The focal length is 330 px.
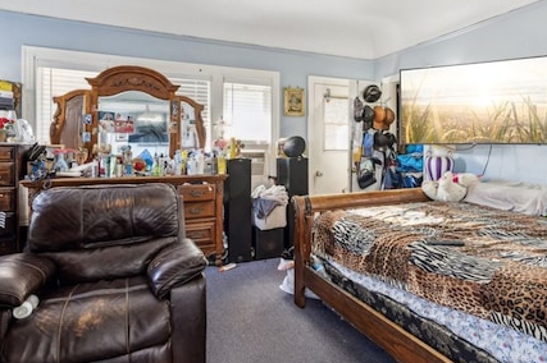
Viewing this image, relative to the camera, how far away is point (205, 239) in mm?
3494

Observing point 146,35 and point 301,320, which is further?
point 146,35

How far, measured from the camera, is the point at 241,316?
2.54 m

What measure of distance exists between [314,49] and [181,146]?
226 centimetres

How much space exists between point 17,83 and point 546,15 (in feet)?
16.5

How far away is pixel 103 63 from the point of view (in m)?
3.56

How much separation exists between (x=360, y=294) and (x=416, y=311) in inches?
17.9

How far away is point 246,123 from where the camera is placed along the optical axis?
421 cm

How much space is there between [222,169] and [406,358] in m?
2.47

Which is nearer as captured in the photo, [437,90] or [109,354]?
[109,354]

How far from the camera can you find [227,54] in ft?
13.3

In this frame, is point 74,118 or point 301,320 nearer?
point 301,320

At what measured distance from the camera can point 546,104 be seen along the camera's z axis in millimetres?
2705

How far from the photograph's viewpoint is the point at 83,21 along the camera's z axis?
3444 mm

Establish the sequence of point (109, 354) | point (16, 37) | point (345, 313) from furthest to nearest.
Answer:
point (16, 37)
point (345, 313)
point (109, 354)

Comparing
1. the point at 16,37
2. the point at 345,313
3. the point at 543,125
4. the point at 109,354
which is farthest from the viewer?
the point at 16,37

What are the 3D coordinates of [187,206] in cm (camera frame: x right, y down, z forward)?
(-86, 24, 339)

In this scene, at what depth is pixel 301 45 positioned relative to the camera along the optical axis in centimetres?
434

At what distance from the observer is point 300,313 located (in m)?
2.57

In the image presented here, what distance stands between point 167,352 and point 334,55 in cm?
416

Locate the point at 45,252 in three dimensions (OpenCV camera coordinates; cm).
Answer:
(-138, 42, 209)

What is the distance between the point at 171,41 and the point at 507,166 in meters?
3.92

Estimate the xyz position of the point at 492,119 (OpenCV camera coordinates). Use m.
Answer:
(2.12, -0.61, 3.05)
